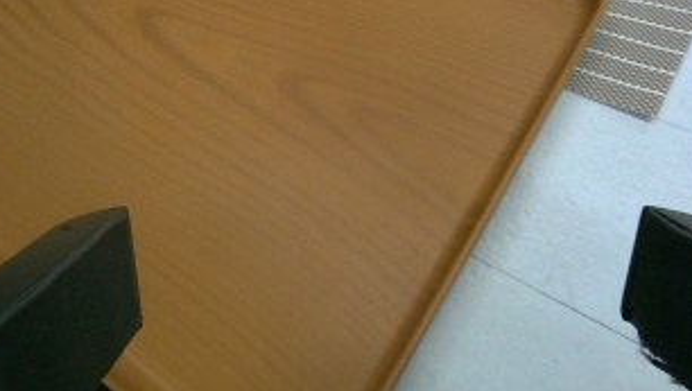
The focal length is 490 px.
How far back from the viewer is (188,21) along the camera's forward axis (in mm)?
256

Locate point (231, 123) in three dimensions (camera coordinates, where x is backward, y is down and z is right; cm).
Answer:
(-22.3, -3.3, -5.2)

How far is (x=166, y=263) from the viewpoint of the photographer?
19.5 cm

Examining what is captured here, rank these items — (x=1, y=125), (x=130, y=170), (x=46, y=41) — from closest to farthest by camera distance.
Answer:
(x=130, y=170) → (x=1, y=125) → (x=46, y=41)

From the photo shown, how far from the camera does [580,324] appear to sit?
174mm

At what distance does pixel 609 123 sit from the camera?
8.19 inches

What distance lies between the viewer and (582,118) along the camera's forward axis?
21.0 centimetres

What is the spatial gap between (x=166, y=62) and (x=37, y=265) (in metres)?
0.200

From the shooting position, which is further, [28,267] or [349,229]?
[349,229]

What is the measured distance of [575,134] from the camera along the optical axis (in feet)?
0.679

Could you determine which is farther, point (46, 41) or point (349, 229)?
point (46, 41)

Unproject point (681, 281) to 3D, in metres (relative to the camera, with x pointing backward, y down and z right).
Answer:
(-0.081, 0.014, 0.055)

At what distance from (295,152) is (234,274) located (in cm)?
5.8

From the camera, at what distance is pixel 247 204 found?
20.3 cm

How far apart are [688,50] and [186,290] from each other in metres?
0.238

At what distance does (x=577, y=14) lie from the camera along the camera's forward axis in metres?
0.229

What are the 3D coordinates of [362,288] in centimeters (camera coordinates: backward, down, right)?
(-18.3, 3.4, 0.6)

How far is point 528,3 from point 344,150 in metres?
0.117

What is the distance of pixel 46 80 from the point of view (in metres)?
0.248

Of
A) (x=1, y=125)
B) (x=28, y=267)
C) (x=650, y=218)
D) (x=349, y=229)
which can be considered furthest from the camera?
(x=1, y=125)

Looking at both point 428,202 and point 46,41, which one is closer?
point 428,202

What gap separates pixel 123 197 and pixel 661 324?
0.198 m
